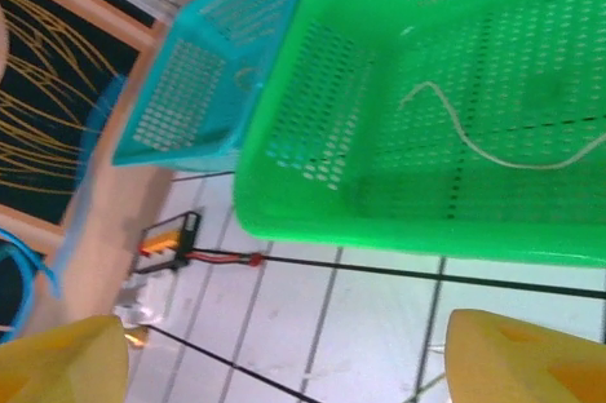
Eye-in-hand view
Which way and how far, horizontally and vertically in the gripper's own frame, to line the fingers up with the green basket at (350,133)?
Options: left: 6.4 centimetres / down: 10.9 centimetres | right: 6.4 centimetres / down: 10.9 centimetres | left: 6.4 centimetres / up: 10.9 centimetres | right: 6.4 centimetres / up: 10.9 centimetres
right: 6.4 centimetres / down: 10.9 centimetres
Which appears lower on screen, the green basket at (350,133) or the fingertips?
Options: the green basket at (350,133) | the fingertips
the fingertips
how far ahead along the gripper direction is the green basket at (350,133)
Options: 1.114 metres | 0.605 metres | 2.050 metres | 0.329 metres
0.329 metres
